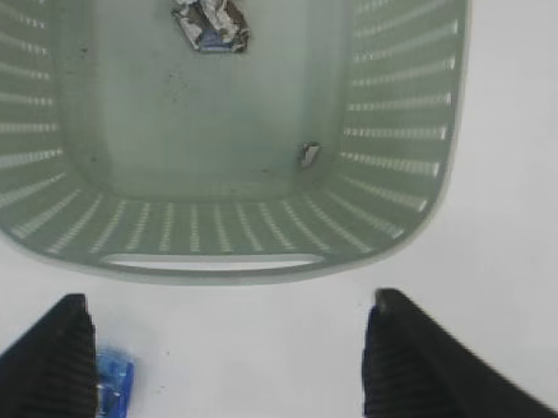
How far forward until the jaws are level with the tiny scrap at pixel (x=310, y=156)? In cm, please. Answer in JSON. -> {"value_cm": 15.6}
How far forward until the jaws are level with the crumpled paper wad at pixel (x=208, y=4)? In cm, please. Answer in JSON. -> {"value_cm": 16.3}
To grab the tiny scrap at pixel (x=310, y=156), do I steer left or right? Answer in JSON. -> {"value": "right"}
